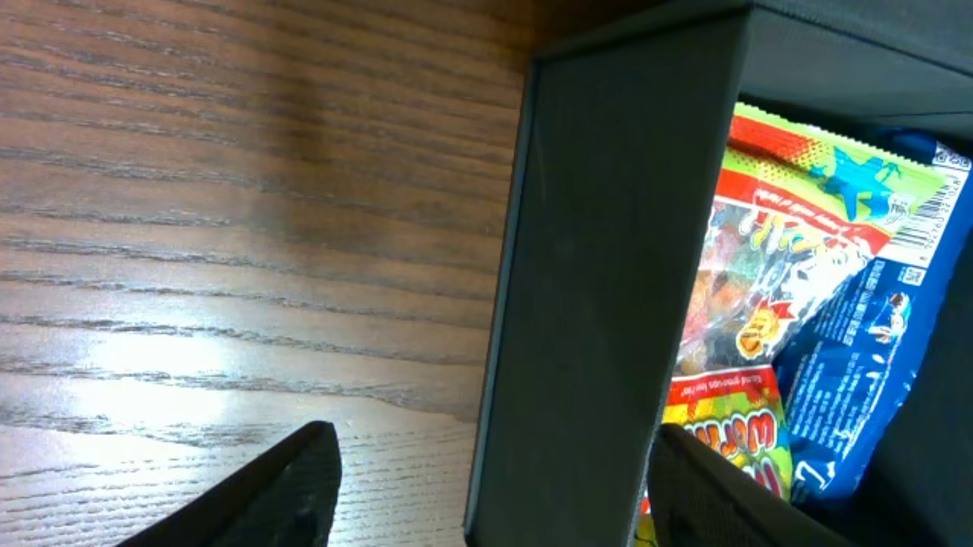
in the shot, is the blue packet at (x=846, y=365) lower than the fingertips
No.
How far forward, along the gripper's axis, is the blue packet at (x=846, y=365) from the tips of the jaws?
91mm.
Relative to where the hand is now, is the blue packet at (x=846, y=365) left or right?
Right.
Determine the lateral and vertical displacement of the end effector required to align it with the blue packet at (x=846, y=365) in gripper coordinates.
144mm right; 48mm down.
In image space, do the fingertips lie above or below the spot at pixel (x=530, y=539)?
Above.
